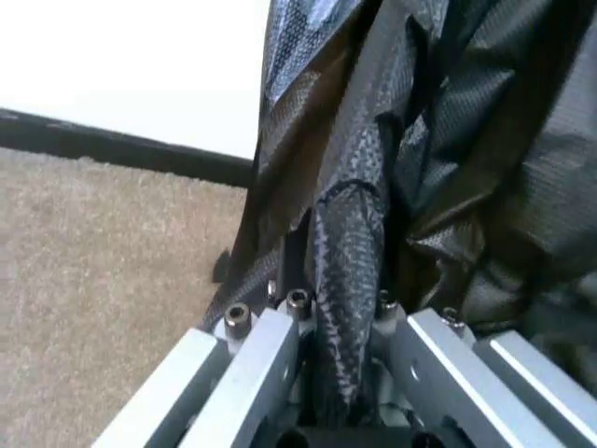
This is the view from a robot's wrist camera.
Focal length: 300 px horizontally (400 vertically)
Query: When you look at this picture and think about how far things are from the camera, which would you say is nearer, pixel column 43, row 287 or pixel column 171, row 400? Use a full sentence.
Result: Checking pixel column 43, row 287 against pixel column 171, row 400, the one with less depth is pixel column 171, row 400.
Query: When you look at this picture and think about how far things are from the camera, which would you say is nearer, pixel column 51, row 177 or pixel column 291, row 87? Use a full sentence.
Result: Checking pixel column 51, row 177 against pixel column 291, row 87, the one with less depth is pixel column 291, row 87.
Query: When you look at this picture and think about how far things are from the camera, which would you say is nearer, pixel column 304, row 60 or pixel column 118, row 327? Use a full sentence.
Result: Checking pixel column 304, row 60 against pixel column 118, row 327, the one with less depth is pixel column 304, row 60.
